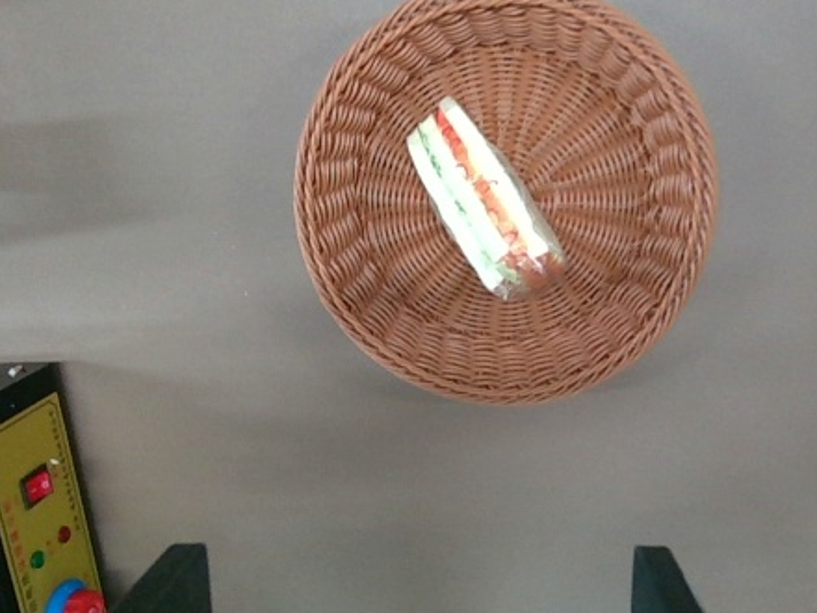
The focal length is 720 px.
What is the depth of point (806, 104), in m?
0.526
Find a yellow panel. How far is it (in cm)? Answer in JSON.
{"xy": [39, 502], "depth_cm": 57.6}
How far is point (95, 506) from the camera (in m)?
0.646
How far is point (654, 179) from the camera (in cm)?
52.9
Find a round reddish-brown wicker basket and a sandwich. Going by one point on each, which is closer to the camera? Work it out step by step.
Round reddish-brown wicker basket: pixel (364, 281), depth ≈ 55.3 cm
Sandwich: pixel (483, 201), depth ≈ 45.9 cm
Comparison: 45.9 < 55.3
Closer to the camera: sandwich
